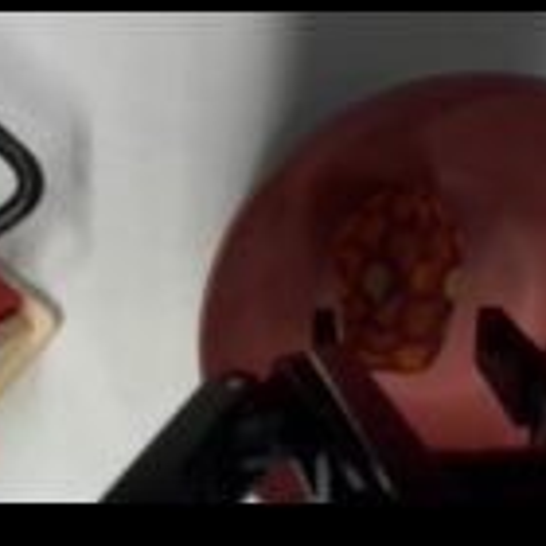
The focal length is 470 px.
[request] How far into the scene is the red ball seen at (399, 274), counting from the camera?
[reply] approx. 14.8 cm
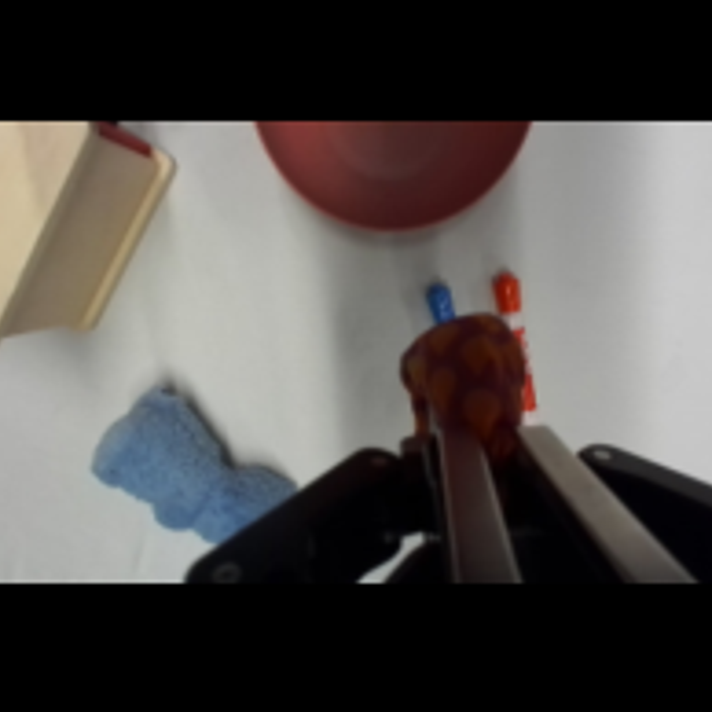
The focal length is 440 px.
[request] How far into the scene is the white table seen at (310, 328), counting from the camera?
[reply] approx. 35.6 cm
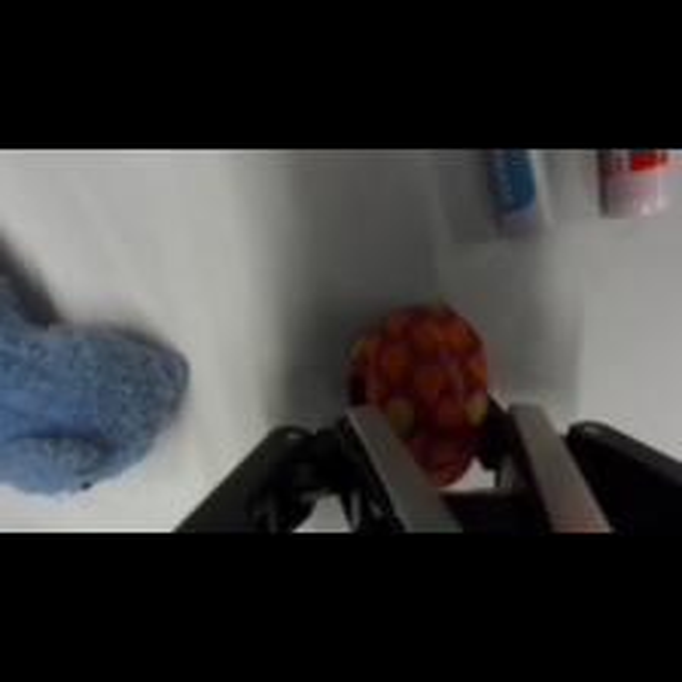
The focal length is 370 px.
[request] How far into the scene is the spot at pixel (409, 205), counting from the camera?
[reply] approx. 14.8 cm
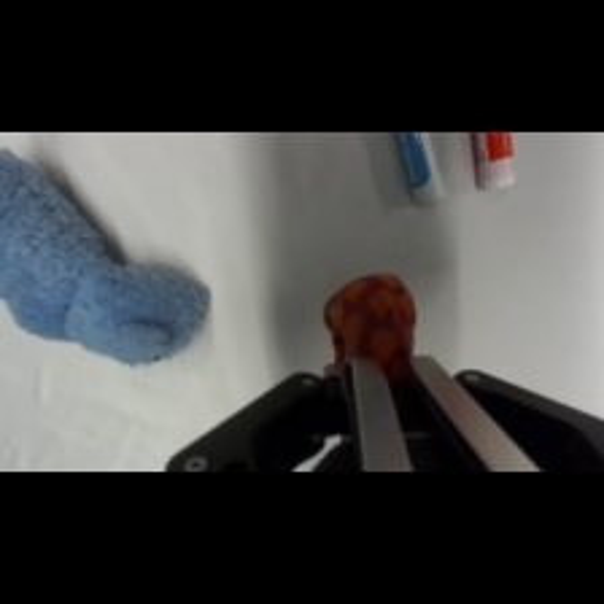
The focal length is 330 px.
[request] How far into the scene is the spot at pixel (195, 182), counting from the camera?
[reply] approx. 20.8 cm
